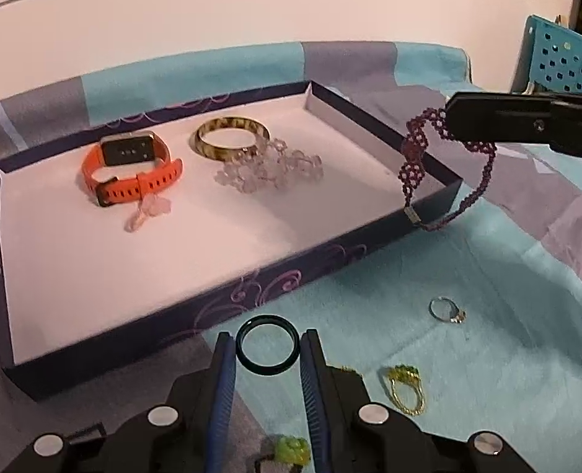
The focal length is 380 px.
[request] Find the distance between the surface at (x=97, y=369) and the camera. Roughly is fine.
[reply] 0.15m
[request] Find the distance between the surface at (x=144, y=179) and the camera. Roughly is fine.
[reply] 0.23m
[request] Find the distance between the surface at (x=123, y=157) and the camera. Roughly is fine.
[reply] 0.27m
